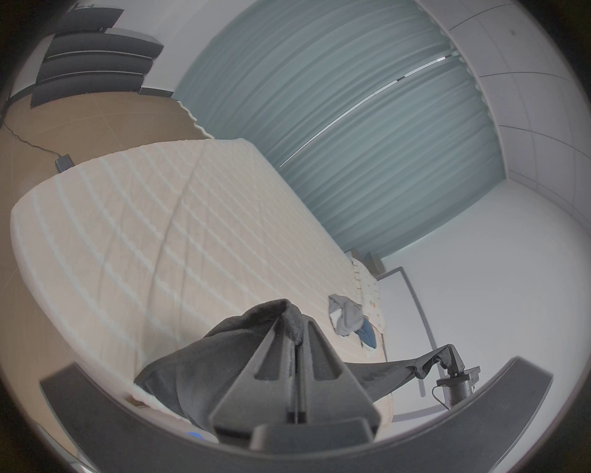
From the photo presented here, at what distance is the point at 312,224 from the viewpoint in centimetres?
130.9

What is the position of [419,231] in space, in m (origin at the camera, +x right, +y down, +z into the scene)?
(1.537, -0.052, 1.663)

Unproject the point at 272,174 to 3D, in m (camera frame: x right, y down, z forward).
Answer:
(-0.174, -0.474, 1.182)

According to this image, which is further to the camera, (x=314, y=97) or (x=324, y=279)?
(x=314, y=97)

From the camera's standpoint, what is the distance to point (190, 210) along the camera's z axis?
0.450 meters

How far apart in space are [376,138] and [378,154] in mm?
155

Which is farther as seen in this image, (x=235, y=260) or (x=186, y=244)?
(x=235, y=260)

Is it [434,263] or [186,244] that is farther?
[434,263]

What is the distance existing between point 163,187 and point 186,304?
14.18 inches

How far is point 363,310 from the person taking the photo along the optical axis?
1119 millimetres

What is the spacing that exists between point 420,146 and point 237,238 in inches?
71.71

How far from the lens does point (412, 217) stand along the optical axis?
1597 mm

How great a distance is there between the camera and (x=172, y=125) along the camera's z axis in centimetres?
109.1

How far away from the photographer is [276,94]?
1.178 meters

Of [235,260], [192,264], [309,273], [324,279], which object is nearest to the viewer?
[192,264]

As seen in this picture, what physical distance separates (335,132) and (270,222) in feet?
3.733

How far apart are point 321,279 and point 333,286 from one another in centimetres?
14.7

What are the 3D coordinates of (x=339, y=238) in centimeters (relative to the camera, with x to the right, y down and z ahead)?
(53.5, 3.4, 188.8)

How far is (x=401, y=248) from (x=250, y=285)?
2014 millimetres

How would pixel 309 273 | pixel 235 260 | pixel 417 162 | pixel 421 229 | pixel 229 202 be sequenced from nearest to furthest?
1. pixel 235 260
2. pixel 229 202
3. pixel 309 273
4. pixel 417 162
5. pixel 421 229

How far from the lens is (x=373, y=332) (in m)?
0.875

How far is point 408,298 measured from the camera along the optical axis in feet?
4.248

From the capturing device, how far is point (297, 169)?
1538 mm
